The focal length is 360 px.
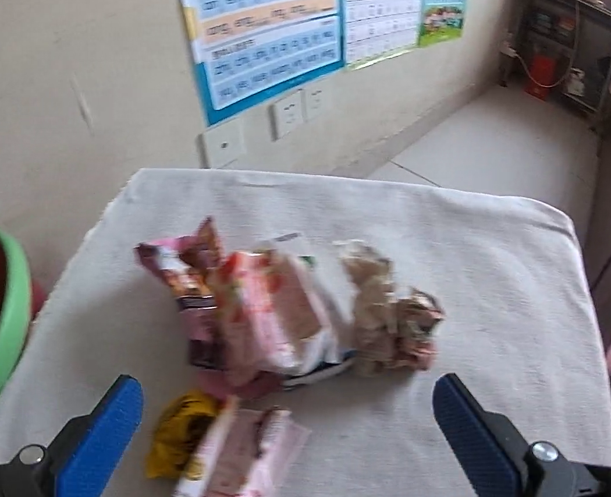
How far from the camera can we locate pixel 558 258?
1.022 ft

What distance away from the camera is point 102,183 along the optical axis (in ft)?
1.66

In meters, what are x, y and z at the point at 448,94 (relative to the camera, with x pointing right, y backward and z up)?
(0.611, -1.348, 0.664)

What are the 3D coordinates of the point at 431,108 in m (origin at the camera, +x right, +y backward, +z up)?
(0.499, -1.284, 0.558)

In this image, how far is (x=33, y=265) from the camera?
0.46m

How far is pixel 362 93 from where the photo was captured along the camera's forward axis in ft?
2.99

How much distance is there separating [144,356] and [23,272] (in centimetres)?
17.4

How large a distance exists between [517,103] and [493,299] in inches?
74.28

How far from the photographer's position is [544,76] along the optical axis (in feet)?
5.23

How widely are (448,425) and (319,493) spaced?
0.14 m

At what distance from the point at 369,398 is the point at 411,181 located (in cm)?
100.1

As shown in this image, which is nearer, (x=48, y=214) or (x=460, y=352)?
(x=460, y=352)

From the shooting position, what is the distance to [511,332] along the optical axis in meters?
0.26

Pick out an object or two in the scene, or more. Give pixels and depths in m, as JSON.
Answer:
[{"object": "cloth-covered worktop", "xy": [495, 272], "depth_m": 0.302}]

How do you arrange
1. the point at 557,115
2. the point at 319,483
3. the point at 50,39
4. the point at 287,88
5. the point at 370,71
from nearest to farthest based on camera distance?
the point at 319,483 < the point at 50,39 < the point at 287,88 < the point at 370,71 < the point at 557,115

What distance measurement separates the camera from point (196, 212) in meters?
0.37

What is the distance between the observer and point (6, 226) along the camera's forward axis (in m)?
0.40
